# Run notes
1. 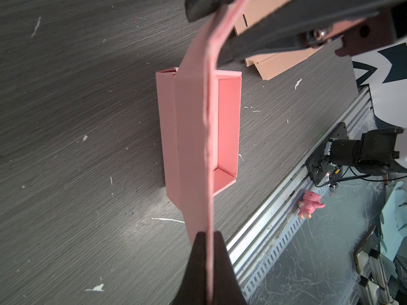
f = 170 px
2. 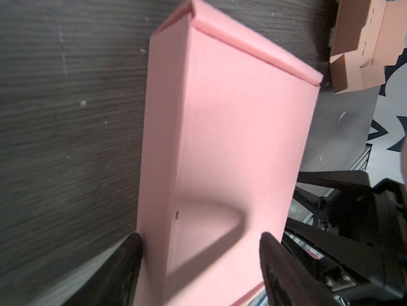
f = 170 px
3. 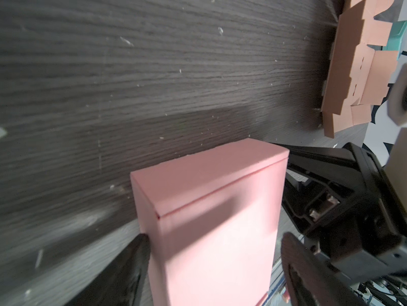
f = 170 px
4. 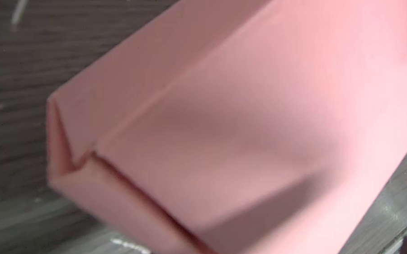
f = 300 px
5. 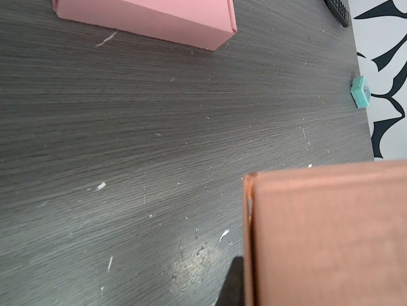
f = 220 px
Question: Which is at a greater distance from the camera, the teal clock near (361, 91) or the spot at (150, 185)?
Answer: The teal clock near (361, 91)

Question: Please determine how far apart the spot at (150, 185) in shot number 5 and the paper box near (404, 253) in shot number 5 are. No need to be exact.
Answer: 20 cm

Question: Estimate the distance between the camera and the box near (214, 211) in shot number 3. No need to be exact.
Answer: 9 cm

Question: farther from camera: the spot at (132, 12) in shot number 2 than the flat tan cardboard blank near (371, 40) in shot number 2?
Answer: No

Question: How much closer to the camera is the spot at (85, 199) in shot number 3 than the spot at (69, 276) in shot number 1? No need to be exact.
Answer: 12 cm

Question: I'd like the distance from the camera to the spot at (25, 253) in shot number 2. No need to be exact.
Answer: 8 cm

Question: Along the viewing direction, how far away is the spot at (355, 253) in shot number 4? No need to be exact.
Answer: 23 cm

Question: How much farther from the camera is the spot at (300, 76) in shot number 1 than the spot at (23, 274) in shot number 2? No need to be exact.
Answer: 31 cm

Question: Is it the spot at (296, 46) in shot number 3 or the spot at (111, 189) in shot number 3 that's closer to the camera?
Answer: The spot at (111, 189) in shot number 3

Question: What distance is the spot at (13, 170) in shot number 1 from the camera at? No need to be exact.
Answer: 18 cm

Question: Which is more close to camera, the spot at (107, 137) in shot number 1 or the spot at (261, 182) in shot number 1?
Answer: The spot at (107, 137) in shot number 1

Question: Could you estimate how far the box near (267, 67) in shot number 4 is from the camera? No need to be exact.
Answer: 8 cm

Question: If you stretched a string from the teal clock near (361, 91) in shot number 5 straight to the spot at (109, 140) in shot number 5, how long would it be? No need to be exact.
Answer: 58 cm

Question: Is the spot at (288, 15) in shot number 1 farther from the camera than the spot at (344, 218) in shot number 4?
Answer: No

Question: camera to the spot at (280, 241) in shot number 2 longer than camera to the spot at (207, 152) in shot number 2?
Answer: Yes

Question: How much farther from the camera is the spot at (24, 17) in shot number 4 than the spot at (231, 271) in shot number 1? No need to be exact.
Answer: 2 cm

